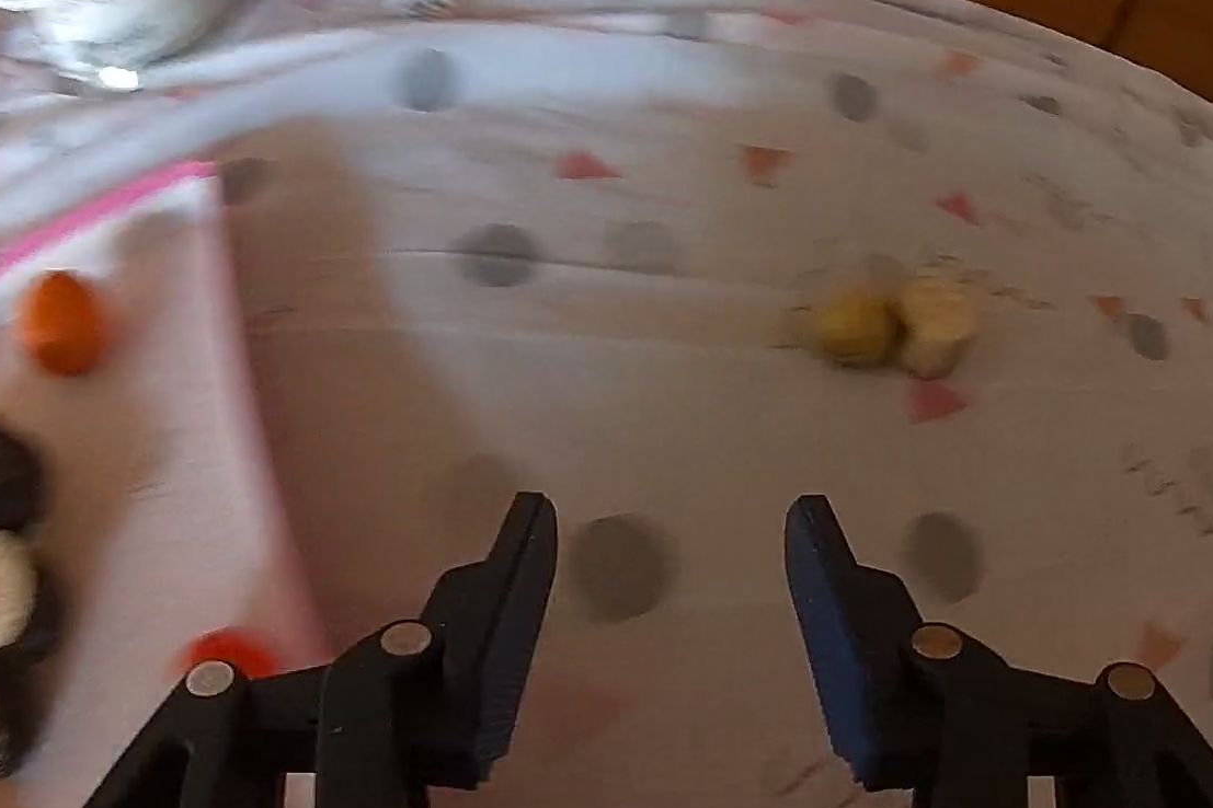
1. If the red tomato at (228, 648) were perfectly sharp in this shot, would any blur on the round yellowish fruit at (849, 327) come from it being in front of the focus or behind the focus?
behind the focus
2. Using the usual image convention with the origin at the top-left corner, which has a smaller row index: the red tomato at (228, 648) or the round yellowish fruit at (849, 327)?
the round yellowish fruit
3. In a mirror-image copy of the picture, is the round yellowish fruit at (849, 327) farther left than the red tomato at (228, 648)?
yes
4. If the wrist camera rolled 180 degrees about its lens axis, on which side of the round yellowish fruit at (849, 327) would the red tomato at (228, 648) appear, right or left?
right
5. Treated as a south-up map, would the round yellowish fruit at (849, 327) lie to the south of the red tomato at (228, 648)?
yes
